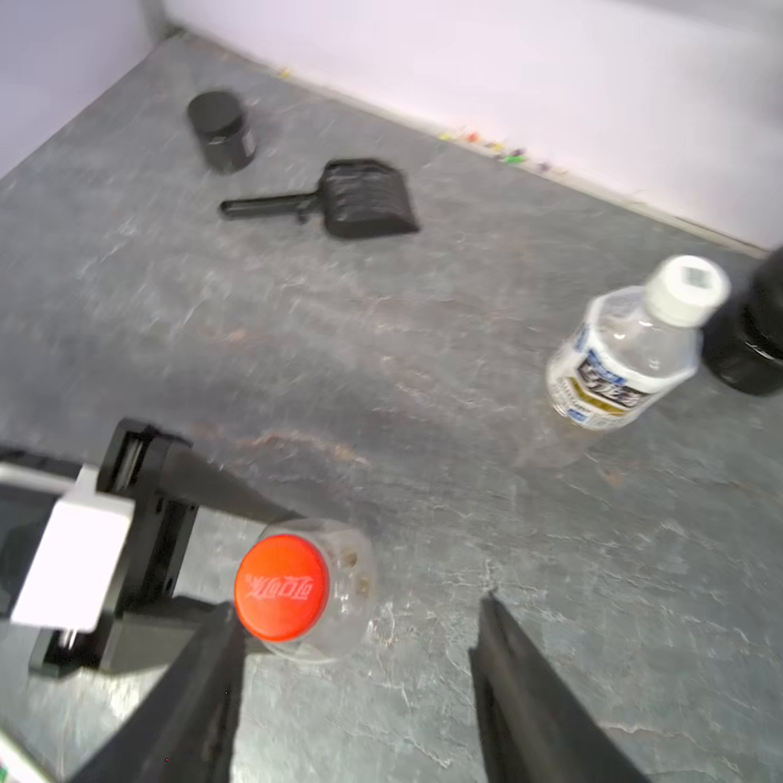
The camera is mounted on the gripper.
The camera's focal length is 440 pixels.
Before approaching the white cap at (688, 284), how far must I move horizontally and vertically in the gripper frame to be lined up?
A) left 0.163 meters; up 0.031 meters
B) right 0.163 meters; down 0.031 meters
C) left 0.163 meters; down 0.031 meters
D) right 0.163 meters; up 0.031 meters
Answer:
D)
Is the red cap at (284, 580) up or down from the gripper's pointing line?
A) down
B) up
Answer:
A)
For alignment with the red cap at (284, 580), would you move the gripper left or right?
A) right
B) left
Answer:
B)
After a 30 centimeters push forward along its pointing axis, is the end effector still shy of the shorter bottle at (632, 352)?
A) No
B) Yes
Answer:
A)
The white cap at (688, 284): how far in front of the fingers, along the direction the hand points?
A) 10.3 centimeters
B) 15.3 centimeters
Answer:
B)
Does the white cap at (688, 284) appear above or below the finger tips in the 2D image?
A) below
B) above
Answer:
B)
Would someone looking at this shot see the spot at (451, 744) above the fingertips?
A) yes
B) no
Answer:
B)
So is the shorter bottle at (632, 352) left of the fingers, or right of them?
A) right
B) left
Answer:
A)
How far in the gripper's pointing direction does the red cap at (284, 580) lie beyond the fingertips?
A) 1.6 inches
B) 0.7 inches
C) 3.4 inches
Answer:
A)
